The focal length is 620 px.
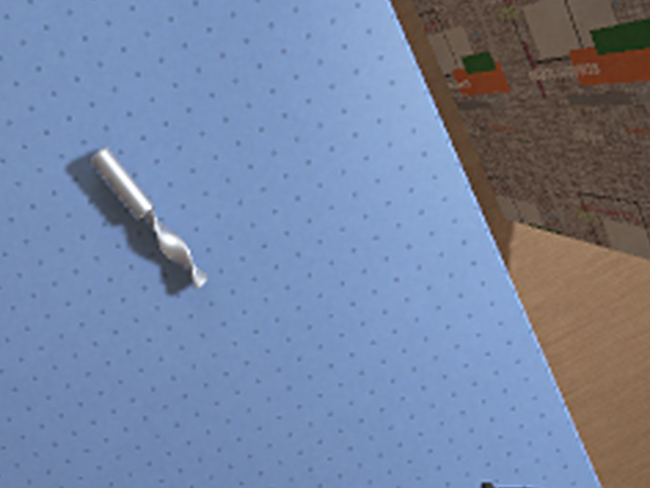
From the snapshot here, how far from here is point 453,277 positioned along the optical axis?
0.37m

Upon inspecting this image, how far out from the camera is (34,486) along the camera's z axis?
12.94 inches

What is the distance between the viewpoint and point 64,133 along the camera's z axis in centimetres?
29.9

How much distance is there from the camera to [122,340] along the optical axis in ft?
1.07

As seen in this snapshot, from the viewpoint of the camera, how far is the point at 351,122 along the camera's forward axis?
33.8cm

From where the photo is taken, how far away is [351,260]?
1.156 ft

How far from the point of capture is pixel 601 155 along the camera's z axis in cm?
94.8
